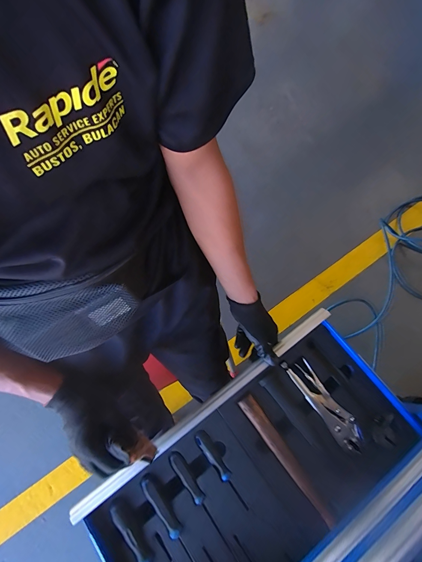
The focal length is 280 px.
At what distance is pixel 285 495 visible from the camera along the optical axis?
0.519m

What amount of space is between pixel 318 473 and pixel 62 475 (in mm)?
1032

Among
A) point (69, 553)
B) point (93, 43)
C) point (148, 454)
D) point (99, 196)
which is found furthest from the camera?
point (69, 553)

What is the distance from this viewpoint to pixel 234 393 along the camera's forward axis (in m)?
0.565

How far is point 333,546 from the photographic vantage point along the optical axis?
18.62 inches

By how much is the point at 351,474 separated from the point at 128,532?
0.419m

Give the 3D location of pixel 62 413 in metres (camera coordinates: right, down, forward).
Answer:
(-0.231, 0.206, 0.442)

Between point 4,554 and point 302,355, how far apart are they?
133.0 centimetres

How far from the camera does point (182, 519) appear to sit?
20.02 inches

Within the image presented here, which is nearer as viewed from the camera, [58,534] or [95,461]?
[95,461]

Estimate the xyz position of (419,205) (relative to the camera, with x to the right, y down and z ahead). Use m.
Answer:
(1.116, -0.407, 1.522)

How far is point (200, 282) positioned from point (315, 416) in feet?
1.188

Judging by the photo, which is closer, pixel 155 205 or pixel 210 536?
pixel 155 205

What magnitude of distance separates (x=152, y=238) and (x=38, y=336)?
19.9 centimetres

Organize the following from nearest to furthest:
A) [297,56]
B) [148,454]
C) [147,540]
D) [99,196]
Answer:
[99,196] → [148,454] → [147,540] → [297,56]

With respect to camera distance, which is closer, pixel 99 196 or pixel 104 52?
pixel 104 52

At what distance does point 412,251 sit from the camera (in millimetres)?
1397

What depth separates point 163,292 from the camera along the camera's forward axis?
449mm

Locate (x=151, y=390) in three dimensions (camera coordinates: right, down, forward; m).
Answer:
(-0.151, 0.278, 0.724)

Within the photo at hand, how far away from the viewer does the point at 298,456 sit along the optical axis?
0.541 meters

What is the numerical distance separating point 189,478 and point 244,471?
10.4 cm

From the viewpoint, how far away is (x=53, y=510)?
109.1 cm

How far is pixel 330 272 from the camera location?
4.469 ft
